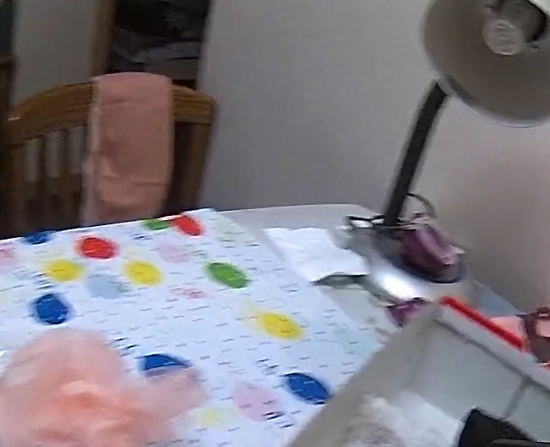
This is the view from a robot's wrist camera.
**Question:** distance the surface at (358, 277) and the surface at (323, 178)
**Answer:** About 36.7 centimeters.

**Question:** Which has the larger distance to the camera, the surface at (141, 265) or the surface at (357, 1)?
**Answer:** The surface at (357, 1).

**Question:** The surface at (17, 368) and the surface at (323, 178): which of them is farther from the lens?
**Answer:** The surface at (323, 178).

**Question:** How far is the surface at (54, 212) from where the picture was taken?
**Answer:** About 112.3 centimeters.

**Question:** If you measured from the camera, would the surface at (315, 84) or the surface at (358, 277) be closer?
**Answer:** The surface at (358, 277).

**Question:** Any idea how far the surface at (54, 212) is from the surface at (17, 368)?
**Answer:** About 80.4 centimeters.

**Question:** I want to know how far the surface at (357, 1) is from the surface at (141, 265).
**Answer:** About 57.7 centimeters.

